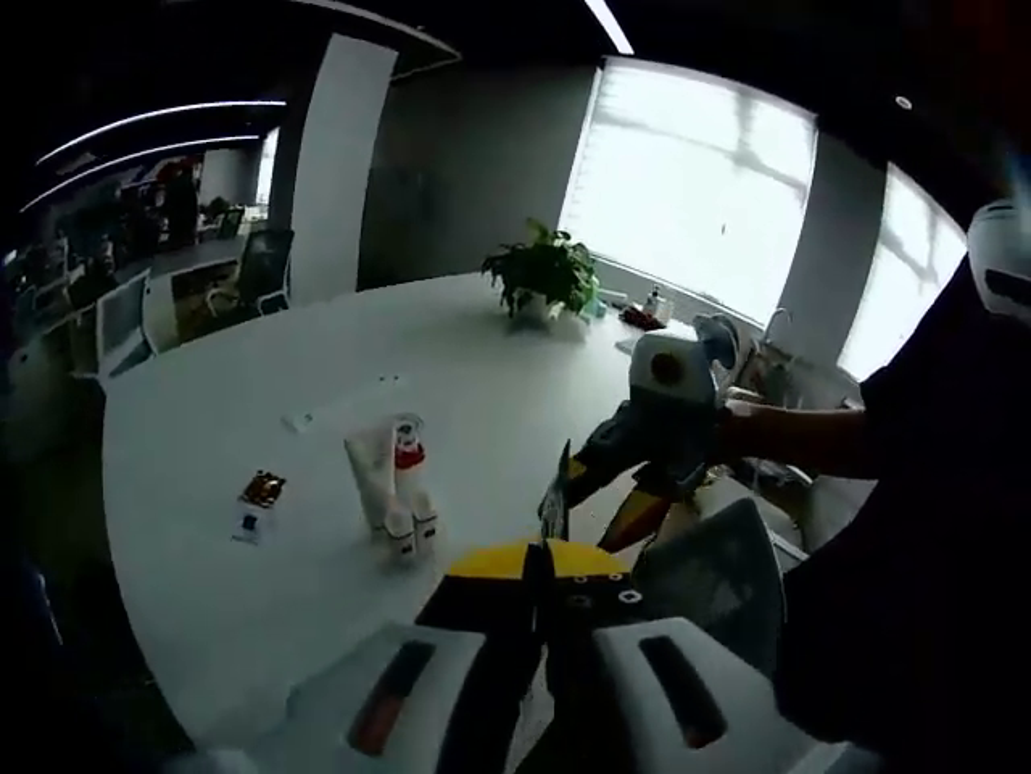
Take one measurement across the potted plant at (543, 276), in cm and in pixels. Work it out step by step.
Actual size ≈ 32.7 cm
Endpoints: (513, 243), (577, 313)
Size in the image = √((577 − 513)² + (313 − 243)²) = 95 px
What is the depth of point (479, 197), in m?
2.642
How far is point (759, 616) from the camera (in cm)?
22.6
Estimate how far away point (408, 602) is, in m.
0.325
